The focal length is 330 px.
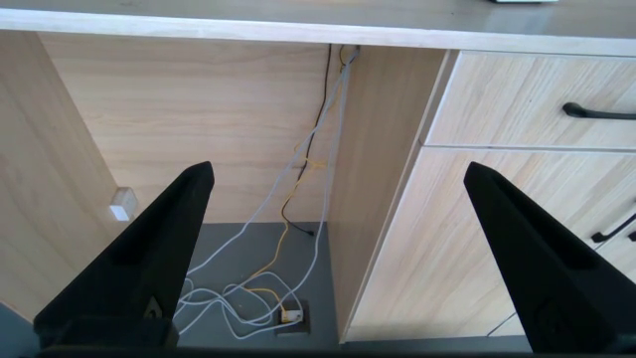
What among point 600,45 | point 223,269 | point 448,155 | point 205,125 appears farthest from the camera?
point 223,269

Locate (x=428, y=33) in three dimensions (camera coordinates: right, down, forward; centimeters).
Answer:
(10.2, -15.2, 31.7)

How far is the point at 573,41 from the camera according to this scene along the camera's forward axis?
0.34m

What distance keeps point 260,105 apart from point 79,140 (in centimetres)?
49.7

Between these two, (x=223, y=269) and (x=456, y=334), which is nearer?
(x=456, y=334)

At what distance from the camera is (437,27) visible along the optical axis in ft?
1.05

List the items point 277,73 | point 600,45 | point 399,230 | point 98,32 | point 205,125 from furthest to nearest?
point 205,125 → point 277,73 → point 399,230 → point 600,45 → point 98,32

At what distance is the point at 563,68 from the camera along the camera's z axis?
0.36 m

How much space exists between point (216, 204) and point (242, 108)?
423mm

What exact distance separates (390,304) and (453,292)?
144 mm

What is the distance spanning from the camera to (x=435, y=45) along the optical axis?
0.33 metres

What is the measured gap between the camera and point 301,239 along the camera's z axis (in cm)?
123.4

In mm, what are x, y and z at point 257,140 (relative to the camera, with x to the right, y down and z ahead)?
(-190, -152, 995)

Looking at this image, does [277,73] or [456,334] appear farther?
[456,334]

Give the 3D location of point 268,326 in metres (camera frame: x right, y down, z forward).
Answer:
(-0.166, 0.420, 1.052)

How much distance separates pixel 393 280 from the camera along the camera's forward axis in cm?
69.7

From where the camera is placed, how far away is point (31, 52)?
734 mm

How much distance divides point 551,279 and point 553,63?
0.36 m

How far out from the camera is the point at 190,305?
3.538ft

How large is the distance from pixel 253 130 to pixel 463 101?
27.31 inches

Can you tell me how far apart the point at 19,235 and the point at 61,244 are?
0.12 metres

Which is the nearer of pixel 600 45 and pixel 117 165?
pixel 600 45

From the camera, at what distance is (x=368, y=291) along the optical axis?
0.73 metres
